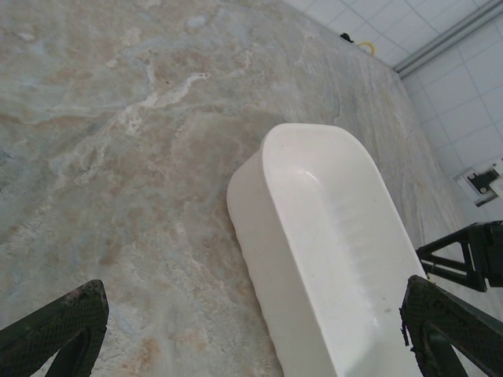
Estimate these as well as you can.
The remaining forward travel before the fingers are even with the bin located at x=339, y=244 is 19.3 cm.
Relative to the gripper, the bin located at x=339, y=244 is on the right.
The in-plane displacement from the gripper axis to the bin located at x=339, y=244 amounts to 9.2 cm right and 12.8 cm down.
